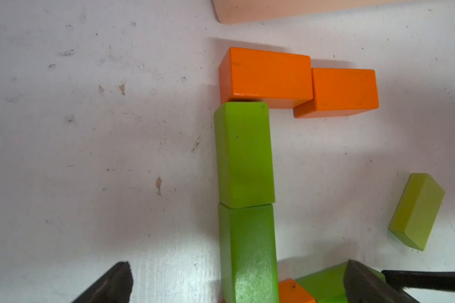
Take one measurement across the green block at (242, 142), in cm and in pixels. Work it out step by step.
Actual size ~ 5.8 cm
Edges: (240, 102), (247, 206)
Apparent size = sqrt((247 - 240)**2 + (206 - 102)**2) = 104 px
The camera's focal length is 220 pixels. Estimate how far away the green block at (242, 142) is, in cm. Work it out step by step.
Depth = focal length * actual size / apparent size = 220 * 5.8 / 104 = 12.3 cm
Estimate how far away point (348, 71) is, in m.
0.159
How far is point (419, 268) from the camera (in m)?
0.210
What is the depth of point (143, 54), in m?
0.144
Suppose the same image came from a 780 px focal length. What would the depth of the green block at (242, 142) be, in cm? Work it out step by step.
Depth = focal length * actual size / apparent size = 780 * 5.8 / 104 = 43.5 cm
